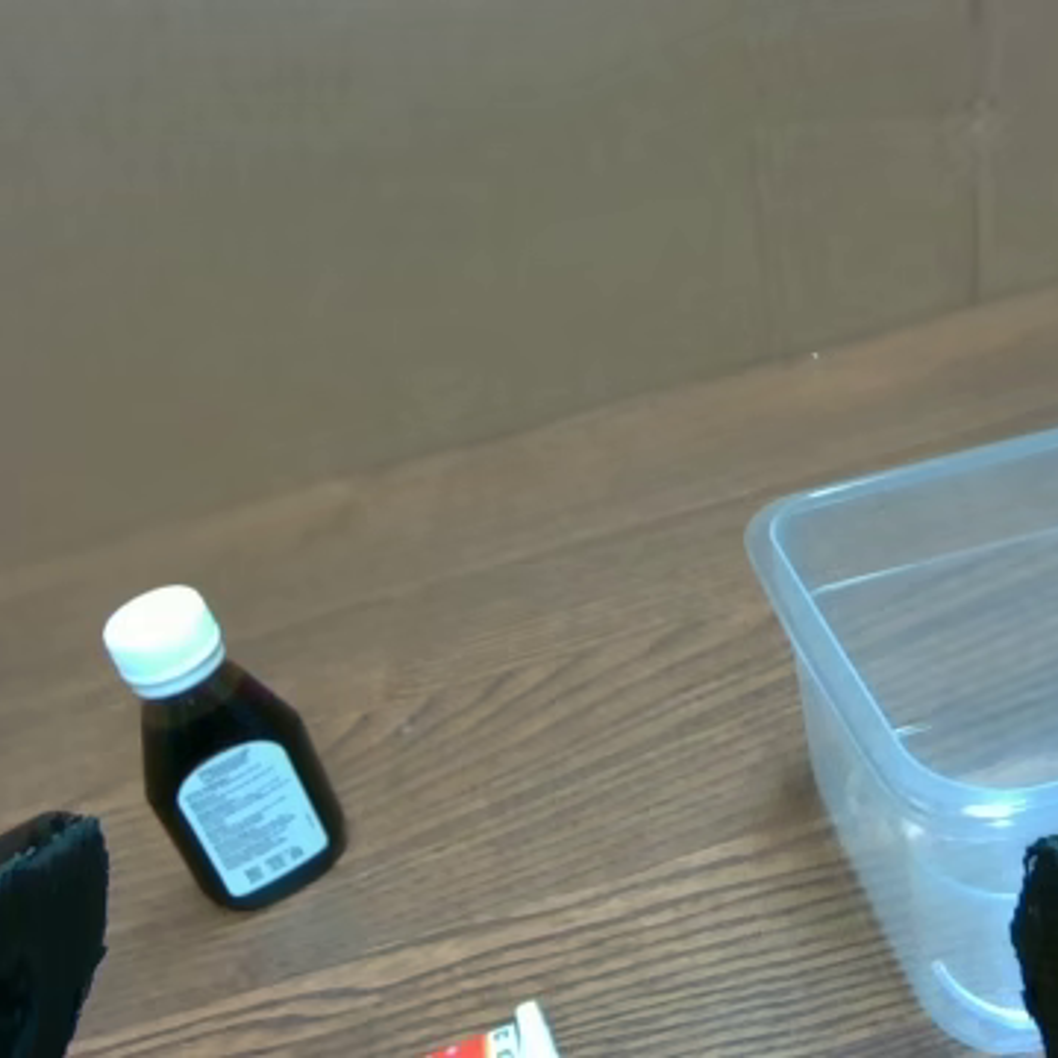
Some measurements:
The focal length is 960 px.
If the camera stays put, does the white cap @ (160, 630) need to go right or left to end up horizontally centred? right
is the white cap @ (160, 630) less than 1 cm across no
